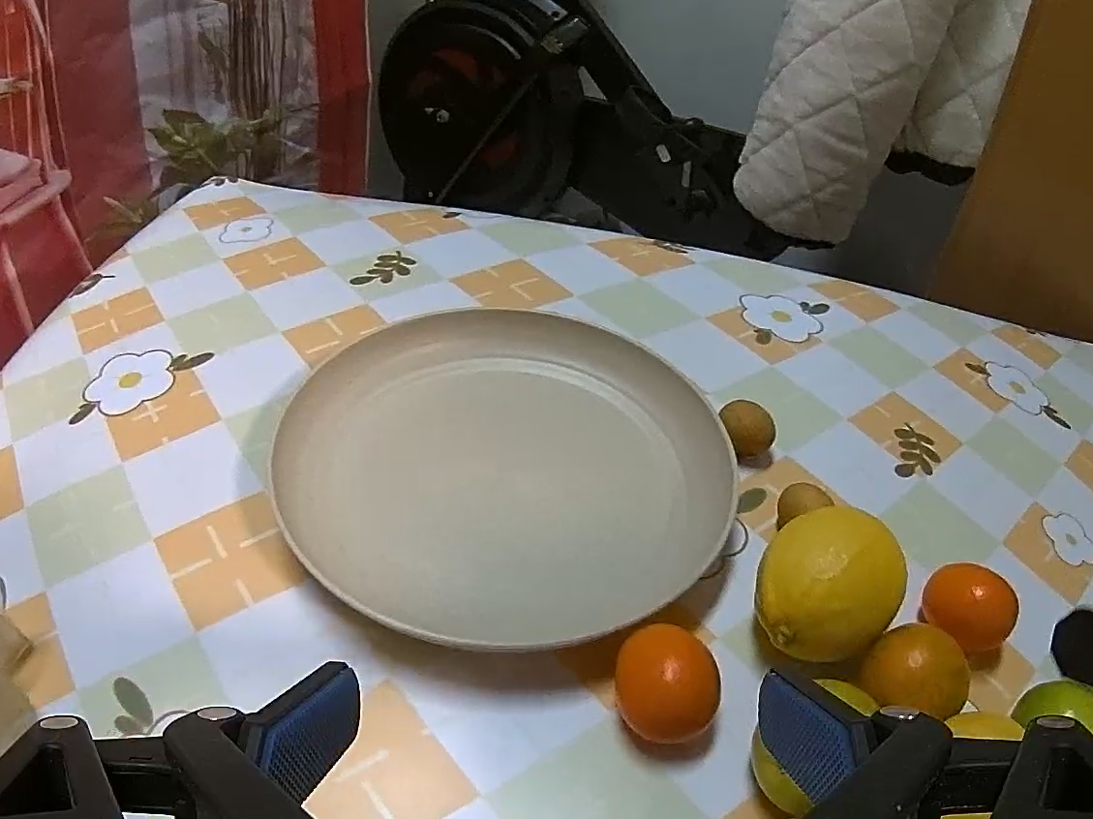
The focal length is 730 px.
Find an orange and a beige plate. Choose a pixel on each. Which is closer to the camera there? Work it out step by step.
Orange: at (666, 682), depth ≈ 22.7 cm
Beige plate: at (503, 474), depth ≈ 31.4 cm
Comparison: 22.7 < 31.4
Closer: orange
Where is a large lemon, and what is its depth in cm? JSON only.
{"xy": [831, 583], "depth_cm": 24.1}
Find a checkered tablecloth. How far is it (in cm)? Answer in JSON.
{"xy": [119, 518], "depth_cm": 28.1}
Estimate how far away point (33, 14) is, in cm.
48.8
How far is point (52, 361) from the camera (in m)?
0.35
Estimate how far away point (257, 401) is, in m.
0.34
